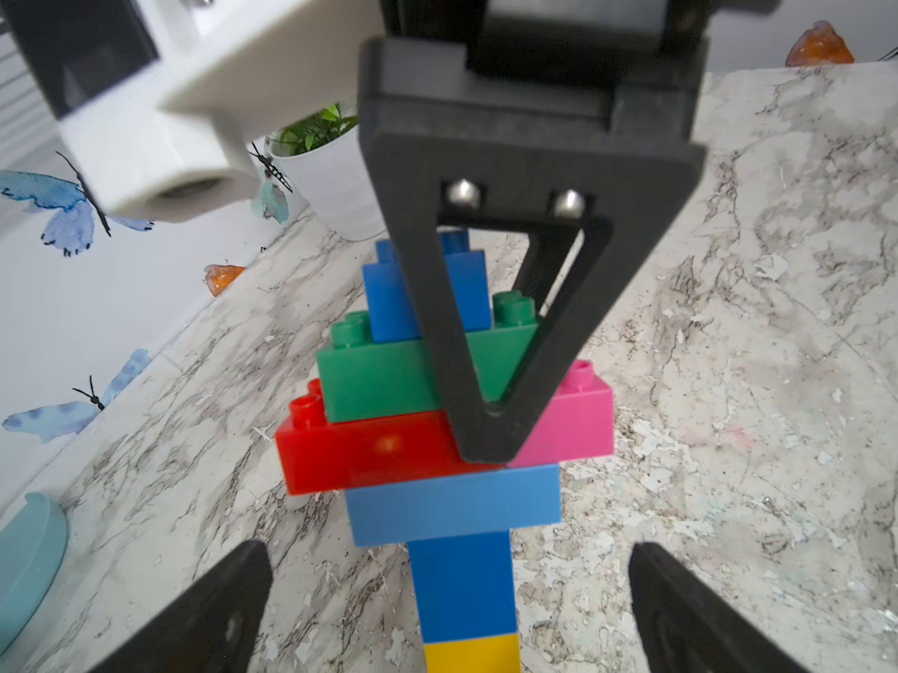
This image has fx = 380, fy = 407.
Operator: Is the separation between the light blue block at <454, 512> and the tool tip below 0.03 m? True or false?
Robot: true
